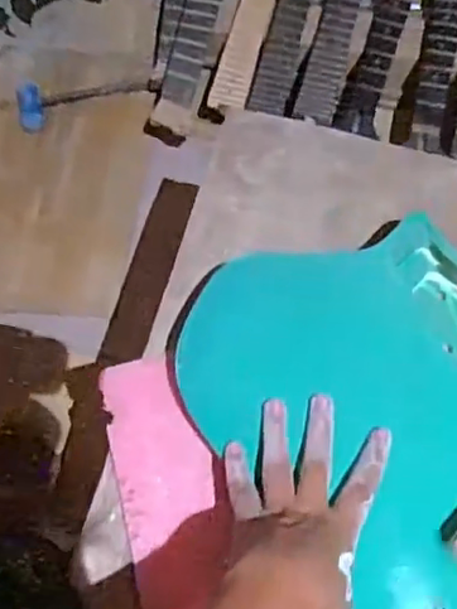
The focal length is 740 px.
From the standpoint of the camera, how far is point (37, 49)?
1.240 meters

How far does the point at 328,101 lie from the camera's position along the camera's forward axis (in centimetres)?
113.4

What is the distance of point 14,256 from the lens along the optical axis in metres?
1.128

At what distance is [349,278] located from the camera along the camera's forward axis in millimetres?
617

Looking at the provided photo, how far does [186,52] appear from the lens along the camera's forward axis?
1.160 meters

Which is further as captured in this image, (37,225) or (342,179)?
(37,225)

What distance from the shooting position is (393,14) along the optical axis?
3.830 ft

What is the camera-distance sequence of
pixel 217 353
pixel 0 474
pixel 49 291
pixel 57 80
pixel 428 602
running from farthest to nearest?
pixel 57 80 > pixel 49 291 > pixel 0 474 > pixel 217 353 > pixel 428 602

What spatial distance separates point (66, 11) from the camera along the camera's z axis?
1.263 m

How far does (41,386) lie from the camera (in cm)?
104.5

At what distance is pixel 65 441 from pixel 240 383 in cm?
51.0

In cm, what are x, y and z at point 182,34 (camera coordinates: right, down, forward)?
(-7.3, -42.9, 117.4)

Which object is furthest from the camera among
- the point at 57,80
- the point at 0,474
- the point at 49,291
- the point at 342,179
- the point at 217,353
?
the point at 57,80

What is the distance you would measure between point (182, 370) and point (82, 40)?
85.3cm

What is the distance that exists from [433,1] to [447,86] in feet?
0.525

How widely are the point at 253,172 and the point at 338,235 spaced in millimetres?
100

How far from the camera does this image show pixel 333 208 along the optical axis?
67.5 cm

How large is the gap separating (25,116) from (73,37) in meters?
0.160

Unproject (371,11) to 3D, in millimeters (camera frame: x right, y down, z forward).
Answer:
(230, -469, 1172)

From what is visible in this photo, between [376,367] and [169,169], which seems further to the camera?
[169,169]

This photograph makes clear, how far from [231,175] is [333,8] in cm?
63.6

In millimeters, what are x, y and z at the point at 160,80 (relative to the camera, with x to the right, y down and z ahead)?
(-107, -357, 1177)
